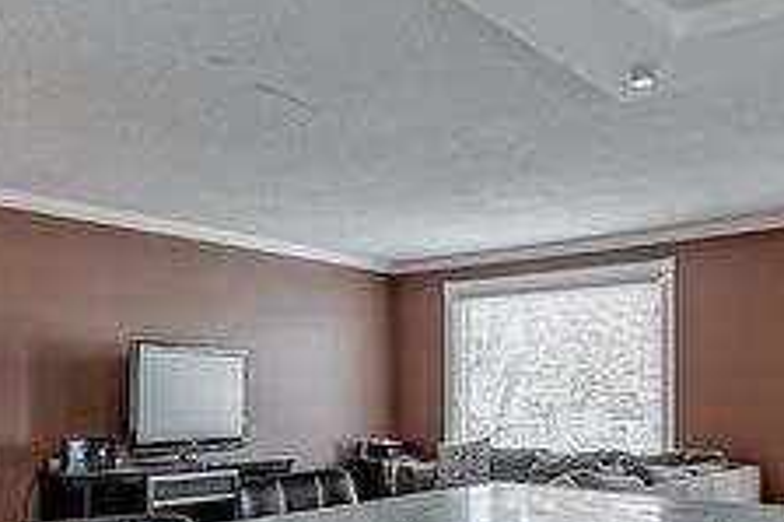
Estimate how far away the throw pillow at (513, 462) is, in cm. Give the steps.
Edge pixels: (489, 459), (537, 459)
True size ≈ 34.6 cm
Apparent size = 537 − 489 = 48 px
Focal length ≈ 860 px
Depth = focal length × true size ÷ apparent size = 860 × 34.6 ÷ 48 = 619.9 cm
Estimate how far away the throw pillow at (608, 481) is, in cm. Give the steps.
Edge pixels: (573, 483), (647, 485)
True size ≈ 37.8 cm
Apparent size = √((647 − 573)² + (485 − 483)²) = 74 px
Depth = focal length × true size ÷ apparent size = 860 × 37.8 ÷ 74 = 439.3 cm
